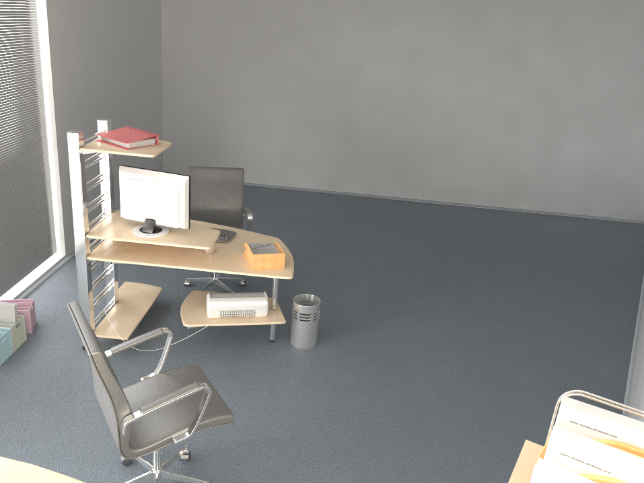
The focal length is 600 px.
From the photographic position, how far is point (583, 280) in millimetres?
6275

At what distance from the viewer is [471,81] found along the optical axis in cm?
787

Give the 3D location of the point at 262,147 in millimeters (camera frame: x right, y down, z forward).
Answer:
(-835, -1308, 8326)

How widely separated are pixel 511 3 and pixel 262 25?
3172 mm

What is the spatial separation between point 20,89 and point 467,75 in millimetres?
5405

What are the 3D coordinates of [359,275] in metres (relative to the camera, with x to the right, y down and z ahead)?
(0.37, 0.34, 5.91)

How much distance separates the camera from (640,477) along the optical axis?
1.09 m

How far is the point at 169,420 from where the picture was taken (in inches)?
112

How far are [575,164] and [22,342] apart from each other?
23.2ft

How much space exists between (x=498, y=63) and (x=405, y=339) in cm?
459

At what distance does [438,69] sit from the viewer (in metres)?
7.84

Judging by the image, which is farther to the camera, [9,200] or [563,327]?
[563,327]

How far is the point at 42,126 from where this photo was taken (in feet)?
16.7

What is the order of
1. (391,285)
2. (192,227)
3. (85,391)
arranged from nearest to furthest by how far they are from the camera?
(85,391)
(192,227)
(391,285)

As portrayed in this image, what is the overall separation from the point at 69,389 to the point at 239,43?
539 centimetres

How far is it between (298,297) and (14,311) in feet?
6.60

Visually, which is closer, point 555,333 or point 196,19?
point 555,333

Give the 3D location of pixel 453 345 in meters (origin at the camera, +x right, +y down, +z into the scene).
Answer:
(1.06, 0.83, 4.78)

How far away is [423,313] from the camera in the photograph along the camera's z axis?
5.25 m

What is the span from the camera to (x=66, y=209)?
557 centimetres

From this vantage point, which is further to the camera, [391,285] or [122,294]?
[391,285]

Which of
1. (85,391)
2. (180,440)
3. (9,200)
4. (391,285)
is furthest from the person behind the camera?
(391,285)

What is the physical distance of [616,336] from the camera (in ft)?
16.9
